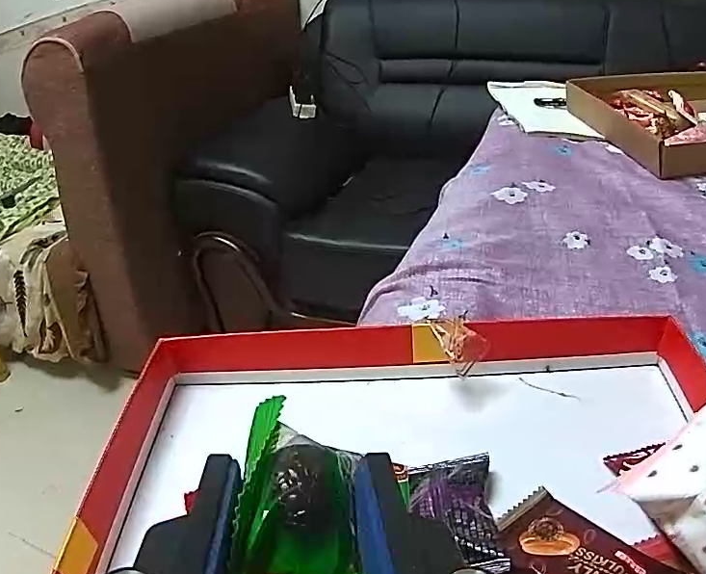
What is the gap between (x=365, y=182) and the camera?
1433 millimetres

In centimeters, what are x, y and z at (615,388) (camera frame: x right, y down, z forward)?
(12.7, 4.7, 26.3)

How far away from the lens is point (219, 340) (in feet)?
0.907

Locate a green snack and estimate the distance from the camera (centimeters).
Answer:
(292, 515), 10.1 centimeters

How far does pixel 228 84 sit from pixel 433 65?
53.6 cm

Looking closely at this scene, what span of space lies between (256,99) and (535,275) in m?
1.376

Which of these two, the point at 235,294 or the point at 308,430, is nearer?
the point at 308,430

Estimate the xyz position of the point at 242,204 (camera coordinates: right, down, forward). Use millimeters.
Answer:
(-237, -179, 1262)

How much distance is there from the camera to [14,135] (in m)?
2.102

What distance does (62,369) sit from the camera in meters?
1.532

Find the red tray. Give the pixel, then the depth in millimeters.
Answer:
(565, 335), 270 millimeters

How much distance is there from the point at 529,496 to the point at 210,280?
1.262 metres

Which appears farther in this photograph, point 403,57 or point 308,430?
point 403,57

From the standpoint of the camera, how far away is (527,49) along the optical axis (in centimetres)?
139.8

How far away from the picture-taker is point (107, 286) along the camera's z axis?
1276 millimetres

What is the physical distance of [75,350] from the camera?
1381 mm

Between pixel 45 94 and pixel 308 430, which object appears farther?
pixel 45 94

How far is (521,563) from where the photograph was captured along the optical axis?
0.579ft

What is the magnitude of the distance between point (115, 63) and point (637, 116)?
0.970m
